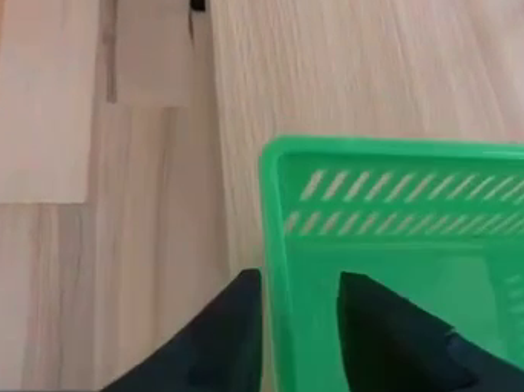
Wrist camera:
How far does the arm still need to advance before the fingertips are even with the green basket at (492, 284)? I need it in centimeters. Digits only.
8.0
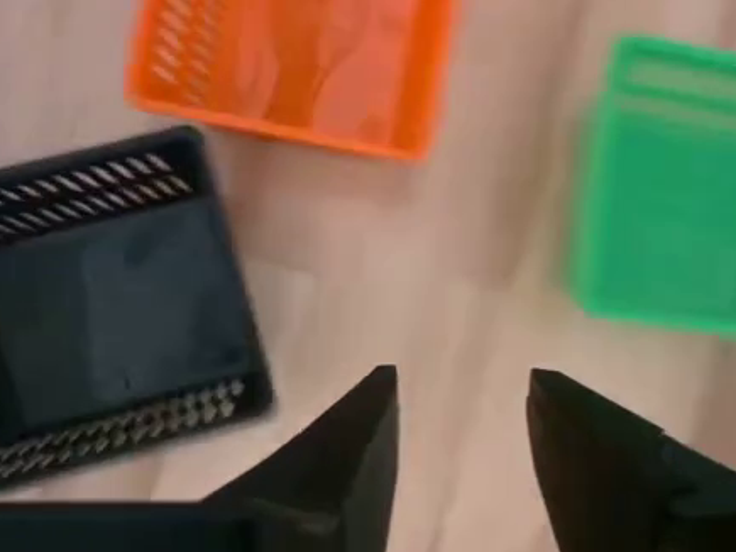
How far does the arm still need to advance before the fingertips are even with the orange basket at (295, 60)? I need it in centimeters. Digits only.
17.9
